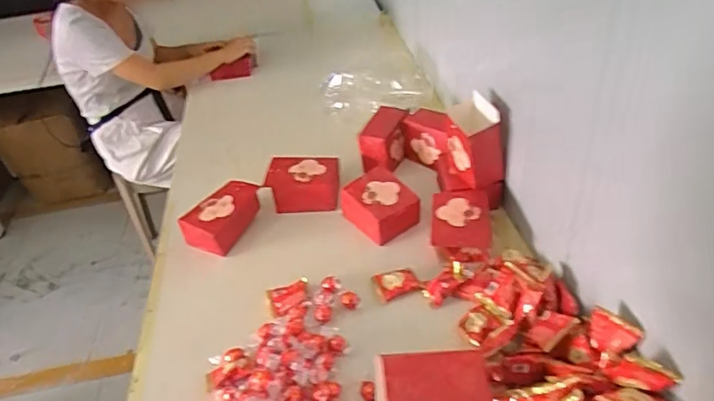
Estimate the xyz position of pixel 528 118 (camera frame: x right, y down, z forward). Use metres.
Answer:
(0.309, -0.148, 0.964)

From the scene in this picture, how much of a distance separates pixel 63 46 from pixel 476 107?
4.693ft

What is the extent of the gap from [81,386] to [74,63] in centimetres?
111.9

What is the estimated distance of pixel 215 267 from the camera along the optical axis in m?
1.079

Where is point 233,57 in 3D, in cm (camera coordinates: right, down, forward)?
(-44.3, -51.4, 191.6)

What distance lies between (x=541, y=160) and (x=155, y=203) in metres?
2.108

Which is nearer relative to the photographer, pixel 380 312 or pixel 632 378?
pixel 632 378

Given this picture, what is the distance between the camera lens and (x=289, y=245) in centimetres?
108.3

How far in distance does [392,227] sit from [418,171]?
0.917ft

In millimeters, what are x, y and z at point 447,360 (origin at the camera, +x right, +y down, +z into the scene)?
(115, 203, 677)

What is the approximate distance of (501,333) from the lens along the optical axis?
0.795 metres

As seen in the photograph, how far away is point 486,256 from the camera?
94.3 cm

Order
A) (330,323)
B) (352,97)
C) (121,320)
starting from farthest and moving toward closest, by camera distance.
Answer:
(121,320) > (352,97) > (330,323)

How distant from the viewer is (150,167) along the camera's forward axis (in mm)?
1863

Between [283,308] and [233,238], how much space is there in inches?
9.80

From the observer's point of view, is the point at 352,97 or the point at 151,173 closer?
the point at 352,97

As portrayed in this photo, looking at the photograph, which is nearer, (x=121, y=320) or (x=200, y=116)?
(x=200, y=116)

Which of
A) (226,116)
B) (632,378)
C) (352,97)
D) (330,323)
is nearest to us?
(632,378)

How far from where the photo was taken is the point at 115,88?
1891 mm

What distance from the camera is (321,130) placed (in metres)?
1.460

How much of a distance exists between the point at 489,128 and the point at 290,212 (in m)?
0.464

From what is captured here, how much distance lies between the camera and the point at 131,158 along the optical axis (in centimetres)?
187.7

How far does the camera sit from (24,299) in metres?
2.330
